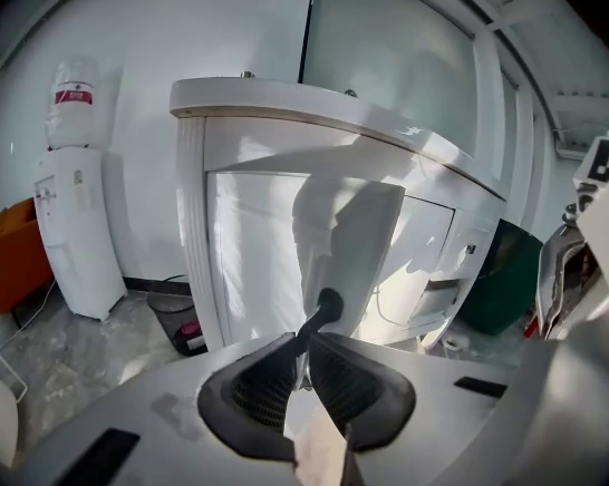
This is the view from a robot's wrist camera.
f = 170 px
viewer distance to the spot at pixel column 321, row 362: 8.6 centimeters
viewer distance to the spot at pixel column 203, row 124: 21.2 centimeters
the spot at pixel column 174, row 184 to the spot at pixel column 194, row 220 straight line: 57.5 centimeters
